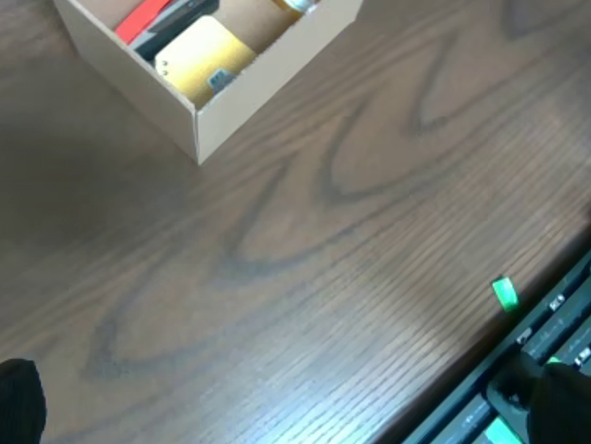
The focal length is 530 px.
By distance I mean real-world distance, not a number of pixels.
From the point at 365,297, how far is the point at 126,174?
204 mm

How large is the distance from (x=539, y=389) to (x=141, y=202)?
0.344m

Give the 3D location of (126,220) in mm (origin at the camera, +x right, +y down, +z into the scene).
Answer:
(-126, -1, 393)

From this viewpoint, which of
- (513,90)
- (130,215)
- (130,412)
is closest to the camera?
(130,412)

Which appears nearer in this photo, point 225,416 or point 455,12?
point 225,416

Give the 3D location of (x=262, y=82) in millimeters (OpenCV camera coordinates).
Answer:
(-24, -100, 380)

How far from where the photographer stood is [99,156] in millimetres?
401

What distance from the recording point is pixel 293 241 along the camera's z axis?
408 millimetres

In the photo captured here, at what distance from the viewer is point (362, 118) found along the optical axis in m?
0.439

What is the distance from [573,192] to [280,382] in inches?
11.41

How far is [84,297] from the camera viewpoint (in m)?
0.377

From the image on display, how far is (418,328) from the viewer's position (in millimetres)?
406

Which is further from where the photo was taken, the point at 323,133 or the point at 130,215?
the point at 323,133

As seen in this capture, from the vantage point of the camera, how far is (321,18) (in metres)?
0.375

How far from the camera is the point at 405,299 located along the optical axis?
1.345 ft

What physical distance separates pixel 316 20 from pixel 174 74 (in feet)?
0.391

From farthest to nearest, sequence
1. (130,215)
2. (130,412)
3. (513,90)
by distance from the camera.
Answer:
(513,90) > (130,215) > (130,412)

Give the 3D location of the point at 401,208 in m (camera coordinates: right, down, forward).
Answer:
(0.084, -0.011, 0.426)

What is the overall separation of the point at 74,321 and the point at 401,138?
0.946ft

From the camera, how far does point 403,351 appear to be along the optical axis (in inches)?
15.78

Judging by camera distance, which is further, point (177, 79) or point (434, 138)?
point (434, 138)

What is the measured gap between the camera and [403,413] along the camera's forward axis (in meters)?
0.391

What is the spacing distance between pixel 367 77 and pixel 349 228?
132 millimetres
